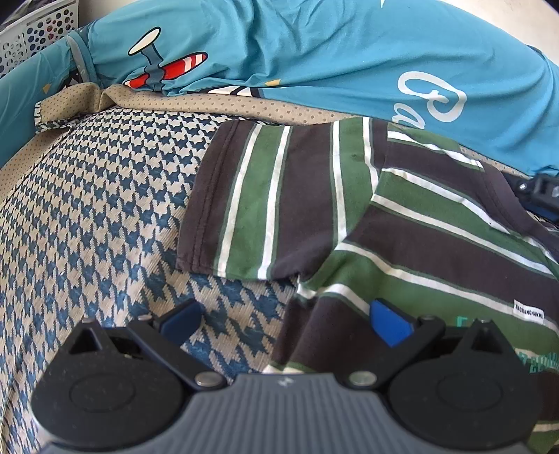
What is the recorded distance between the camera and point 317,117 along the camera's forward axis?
0.247m

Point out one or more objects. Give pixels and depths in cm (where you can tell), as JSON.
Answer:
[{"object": "white perforated basket", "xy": [31, 31]}, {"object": "houndstooth cover", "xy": [97, 217], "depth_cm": 19.1}]

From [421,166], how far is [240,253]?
0.169 m

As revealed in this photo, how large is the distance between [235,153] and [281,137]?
4.8 centimetres

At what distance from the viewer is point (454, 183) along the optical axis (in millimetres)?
190

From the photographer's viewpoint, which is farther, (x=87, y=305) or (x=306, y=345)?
(x=87, y=305)

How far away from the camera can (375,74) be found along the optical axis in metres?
0.221

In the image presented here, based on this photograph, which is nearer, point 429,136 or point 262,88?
point 429,136

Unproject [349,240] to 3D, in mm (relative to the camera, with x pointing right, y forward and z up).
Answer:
(41, 164, 1)

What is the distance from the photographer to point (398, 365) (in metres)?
0.063

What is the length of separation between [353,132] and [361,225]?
0.108 meters

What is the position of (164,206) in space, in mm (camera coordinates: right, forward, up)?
(-97, 192, 28)

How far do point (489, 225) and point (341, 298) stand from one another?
154 millimetres

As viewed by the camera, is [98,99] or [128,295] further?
[98,99]

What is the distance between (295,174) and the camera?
20.5 centimetres

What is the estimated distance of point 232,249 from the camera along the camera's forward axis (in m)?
0.171

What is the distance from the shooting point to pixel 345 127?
231 mm

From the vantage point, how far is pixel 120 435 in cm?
3.4
